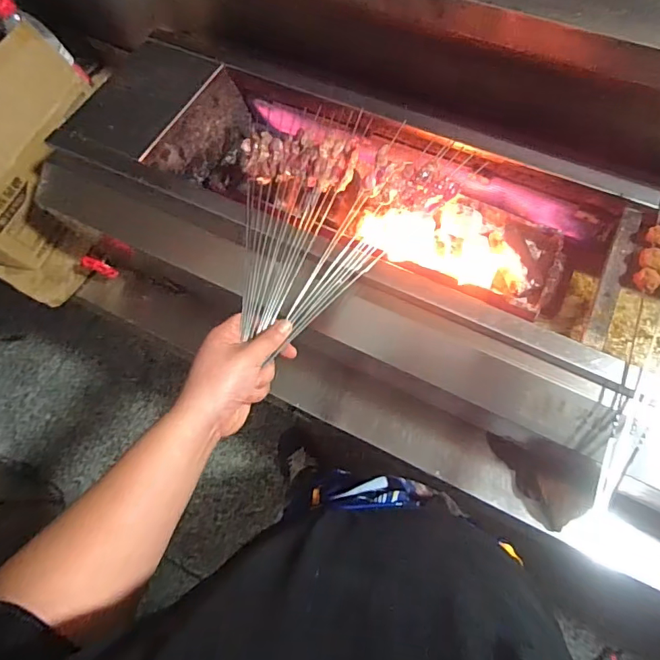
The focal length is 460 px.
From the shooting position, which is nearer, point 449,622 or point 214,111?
point 449,622

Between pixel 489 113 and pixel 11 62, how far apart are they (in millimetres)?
747

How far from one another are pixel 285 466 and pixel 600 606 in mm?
908

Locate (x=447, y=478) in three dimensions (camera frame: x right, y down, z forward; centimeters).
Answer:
(16.7, 20.0, 65.6)

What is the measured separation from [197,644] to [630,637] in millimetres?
1357

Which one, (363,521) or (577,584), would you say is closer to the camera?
(363,521)

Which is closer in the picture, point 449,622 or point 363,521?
point 449,622

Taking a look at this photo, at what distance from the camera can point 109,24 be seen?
994 mm

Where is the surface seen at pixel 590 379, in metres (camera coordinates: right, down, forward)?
(0.265, 0.049, 0.445)

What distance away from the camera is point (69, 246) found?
0.88 metres

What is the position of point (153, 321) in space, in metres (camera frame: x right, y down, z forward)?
(-0.299, -0.023, 0.872)

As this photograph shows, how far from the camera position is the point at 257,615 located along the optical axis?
0.32 metres

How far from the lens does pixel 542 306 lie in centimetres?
55.3

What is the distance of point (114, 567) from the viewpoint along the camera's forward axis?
414 millimetres

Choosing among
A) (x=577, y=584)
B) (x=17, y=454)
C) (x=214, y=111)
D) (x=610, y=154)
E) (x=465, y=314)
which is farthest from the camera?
(x=17, y=454)

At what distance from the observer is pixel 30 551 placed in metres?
0.41

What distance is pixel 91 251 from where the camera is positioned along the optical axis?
2.805 feet

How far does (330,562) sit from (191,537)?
1196mm

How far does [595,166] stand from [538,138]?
90mm

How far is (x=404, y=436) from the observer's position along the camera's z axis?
67.6 cm

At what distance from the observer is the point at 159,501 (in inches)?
17.33

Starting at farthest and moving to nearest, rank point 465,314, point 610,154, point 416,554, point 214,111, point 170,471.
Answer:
point 214,111, point 610,154, point 465,314, point 170,471, point 416,554

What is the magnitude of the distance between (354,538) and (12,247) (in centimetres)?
73.4
